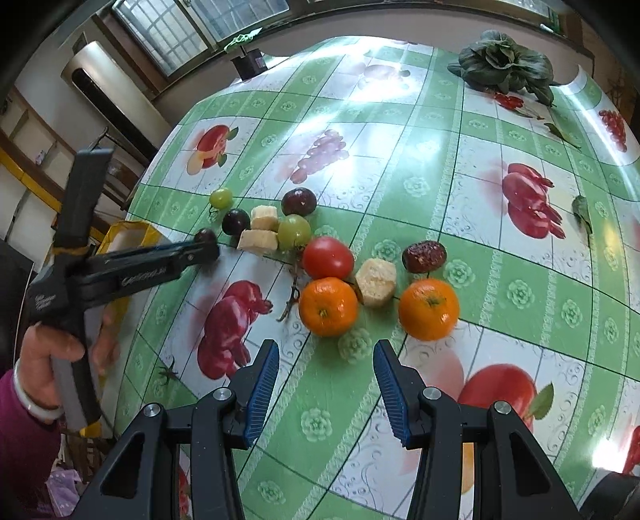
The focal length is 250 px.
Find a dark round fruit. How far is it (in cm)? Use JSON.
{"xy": [301, 201], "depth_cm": 18.9}
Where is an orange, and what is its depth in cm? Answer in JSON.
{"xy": [430, 307], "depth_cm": 12.0}
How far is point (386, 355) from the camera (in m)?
0.102
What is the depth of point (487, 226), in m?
0.153
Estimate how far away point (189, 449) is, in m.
0.158
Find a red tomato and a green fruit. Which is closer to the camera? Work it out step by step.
Red tomato: at (327, 257), depth ≈ 15.7 cm
Green fruit: at (294, 232), depth ≈ 18.0 cm
Comparison: 15.7 < 18.0
Closer: red tomato
